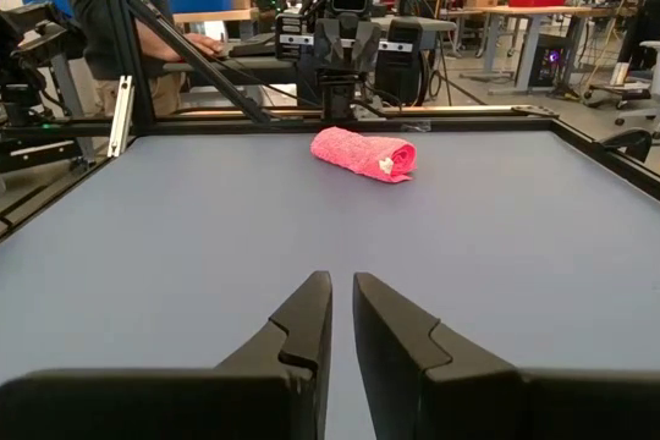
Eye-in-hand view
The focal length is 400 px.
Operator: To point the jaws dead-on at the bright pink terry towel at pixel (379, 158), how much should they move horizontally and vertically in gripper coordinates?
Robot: right 93 millimetres, then down 52 millimetres
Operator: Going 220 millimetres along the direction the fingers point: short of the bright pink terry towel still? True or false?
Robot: true
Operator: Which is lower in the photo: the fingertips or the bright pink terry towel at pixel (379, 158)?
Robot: the fingertips
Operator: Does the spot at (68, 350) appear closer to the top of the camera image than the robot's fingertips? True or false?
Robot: false
